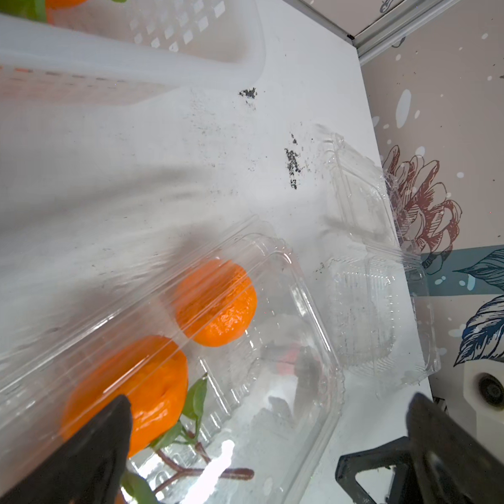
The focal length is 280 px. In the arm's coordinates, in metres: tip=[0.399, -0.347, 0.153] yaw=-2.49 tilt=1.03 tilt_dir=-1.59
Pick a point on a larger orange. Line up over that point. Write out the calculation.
Larger orange: pixel (153, 385)
Spot straight below the gripper: (153, 377)
Gap right in the image ≈ 0.001 m
Gap up in the image ≈ -0.004 m
Image right, in the arm's axes = (cos(yaw), sin(yaw)) = (cos(-2.49), sin(-2.49)) = (-0.795, -0.606)
Image up, in the arm's axes = (-sin(yaw), cos(yaw)) = (0.606, -0.795)
Move = gap right × image right + gap up × image up = 0.001 × (-0.795, -0.606) + (-0.004) × (0.606, -0.795) = (-0.003, 0.003) m
Goal = tip + move = (0.399, -0.347) + (-0.003, 0.003) = (0.396, -0.344) m
Distance to move = √((-0.003)² + 0.003²) = 0.004 m
Lined up before the move (within 0.02 m)? 0.004 < 0.02, so yes
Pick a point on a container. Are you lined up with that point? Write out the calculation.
Container: pixel (268, 415)
Spot straight below the gripper: (153, 377)
Gap right in the image ≈ 0.138 m
Gap up in the image ≈ -0.050 m
Image right, in the arm's axes = (cos(yaw), sin(yaw)) = (cos(-2.49), sin(-2.49)) = (-0.795, -0.606)
Image up, in the arm's axes = (-sin(yaw), cos(yaw)) = (0.606, -0.795)
Move = gap right × image right + gap up × image up = 0.138 × (-0.795, -0.606) + (-0.050) × (0.606, -0.795) = (-0.140, -0.044) m
Goal = tip + move = (0.399, -0.347) + (-0.140, -0.044) = (0.259, -0.391) m
Distance to move = √((-0.140)² + (-0.044)²) = 0.147 m
Lined up (within 0.02 m)? 0.147 ≥ 0.02, so no
